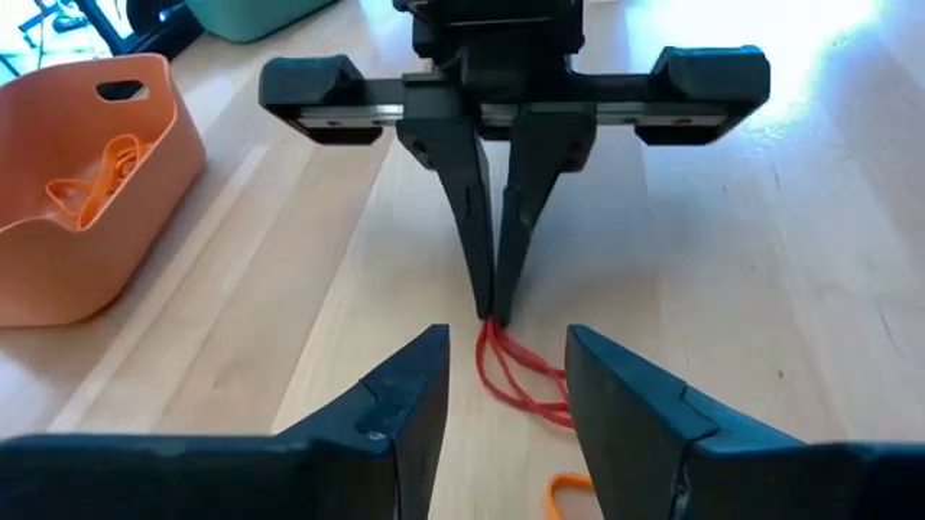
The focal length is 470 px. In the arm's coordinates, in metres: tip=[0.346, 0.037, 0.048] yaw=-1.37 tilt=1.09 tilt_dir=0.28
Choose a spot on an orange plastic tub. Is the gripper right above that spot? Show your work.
Orange plastic tub: pixel (68, 259)
Going straight down, the gripper lands at: (525, 442)
Offset right in the picture ~ -0.180 m
Offset up in the picture ~ 0.071 m
Picture right, in the arm's axes = (cos(yaw), sin(yaw)) = (cos(-1.37), sin(-1.37)) = (0.199, -0.980)
Picture up, in the arm's axes = (-sin(yaw), cos(yaw)) = (0.980, 0.199)
Move = offset right * picture right + offset up * picture up = -0.180 * (0.199, -0.980) + 0.071 * (0.980, 0.199) = (0.034, 0.191) m
New position = tip + move = (0.346, 0.037) + (0.034, 0.191) = (0.380, 0.228) m
Length of the move = sqrt(0.034**2 + 0.191**2) = 0.194 m
Lined up (within 0.02 m)? 0.194 >= 0.02, so no
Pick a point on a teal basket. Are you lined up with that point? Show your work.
Teal basket: pixel (242, 20)
Going straight down, the gripper lands at: (525, 442)
Offset right in the picture ~ -0.203 m
Offset up in the picture ~ 0.348 m
Picture right, in the arm's axes = (cos(yaw), sin(yaw)) = (cos(-1.37), sin(-1.37)) = (0.199, -0.980)
Picture up, in the arm's axes = (-sin(yaw), cos(yaw)) = (0.980, 0.199)
Move = offset right * picture right + offset up * picture up = -0.203 * (0.199, -0.980) + 0.348 * (0.980, 0.199) = (0.301, 0.268) m
New position = tip + move = (0.346, 0.037) + (0.301, 0.268) = (0.647, 0.305) m
Length of the move = sqrt(0.301**2 + 0.268**2) = 0.403 m
Lined up (within 0.02 m)? 0.403 >= 0.02, so no
